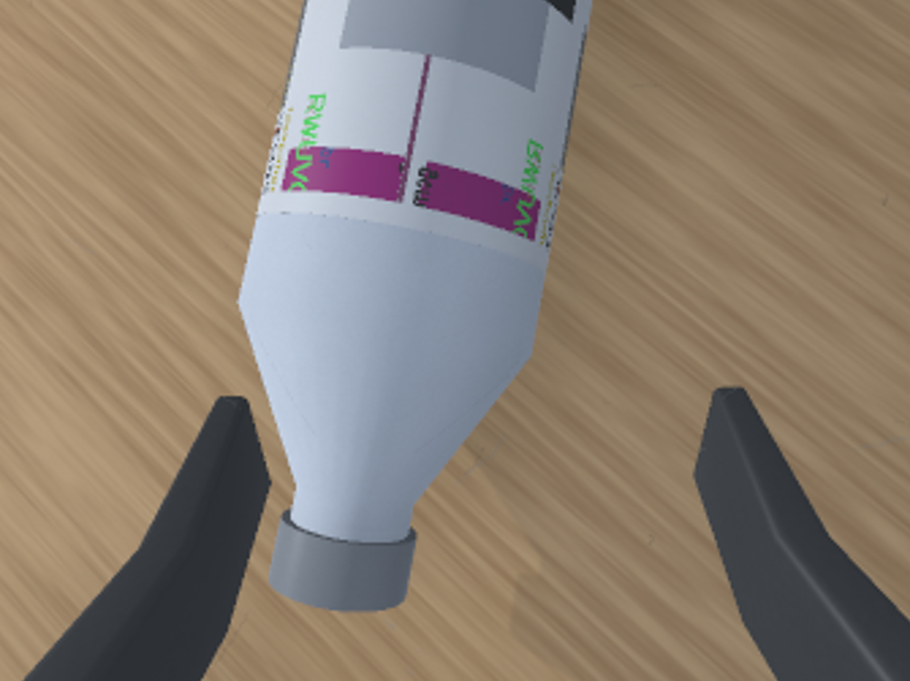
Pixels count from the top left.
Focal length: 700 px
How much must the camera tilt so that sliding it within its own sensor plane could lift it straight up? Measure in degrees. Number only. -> 80
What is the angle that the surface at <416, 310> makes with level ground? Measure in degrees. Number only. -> 24
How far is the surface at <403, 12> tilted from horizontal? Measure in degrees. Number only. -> 1
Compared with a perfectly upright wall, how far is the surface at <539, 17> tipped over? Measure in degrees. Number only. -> 41
